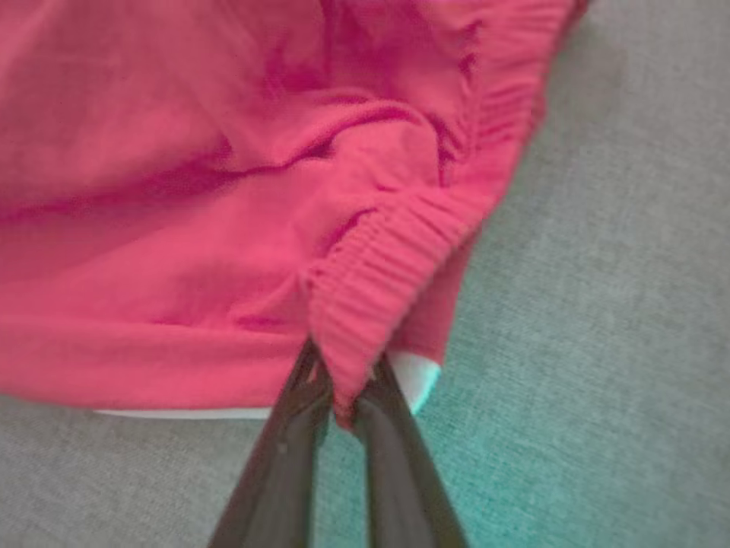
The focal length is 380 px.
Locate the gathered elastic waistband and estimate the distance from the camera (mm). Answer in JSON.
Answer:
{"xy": [375, 281], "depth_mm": 83}

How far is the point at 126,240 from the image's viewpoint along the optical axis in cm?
11.0

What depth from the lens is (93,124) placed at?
0.102 metres

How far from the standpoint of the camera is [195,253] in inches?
4.10

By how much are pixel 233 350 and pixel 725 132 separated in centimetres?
19.1

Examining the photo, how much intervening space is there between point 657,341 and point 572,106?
0.286ft

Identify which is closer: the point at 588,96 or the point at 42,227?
the point at 42,227

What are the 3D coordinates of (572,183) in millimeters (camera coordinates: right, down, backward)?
(70, -30, -133)

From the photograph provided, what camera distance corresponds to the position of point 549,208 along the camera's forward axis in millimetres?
129

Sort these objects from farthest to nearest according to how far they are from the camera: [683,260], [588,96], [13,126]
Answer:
[588,96] > [683,260] > [13,126]

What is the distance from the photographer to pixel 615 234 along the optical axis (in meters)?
0.128

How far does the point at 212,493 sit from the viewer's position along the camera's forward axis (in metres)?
0.100

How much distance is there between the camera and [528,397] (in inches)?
4.32

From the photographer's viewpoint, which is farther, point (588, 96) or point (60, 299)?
point (588, 96)

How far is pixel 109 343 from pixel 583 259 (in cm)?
14.6

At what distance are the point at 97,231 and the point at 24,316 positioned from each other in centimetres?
3.3

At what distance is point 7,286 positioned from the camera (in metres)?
0.105

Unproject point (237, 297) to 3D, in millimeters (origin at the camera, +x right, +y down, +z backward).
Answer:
(-36, 7, -104)
